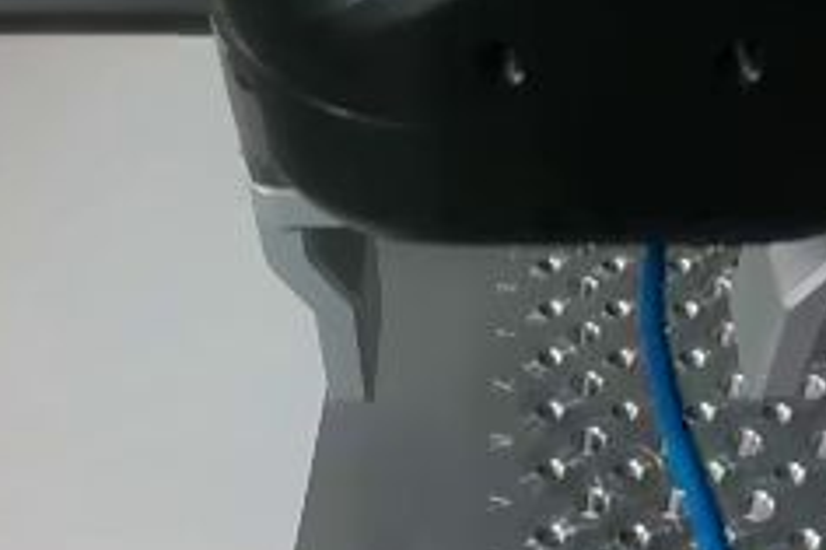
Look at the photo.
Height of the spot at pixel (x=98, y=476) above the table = 0 centimetres
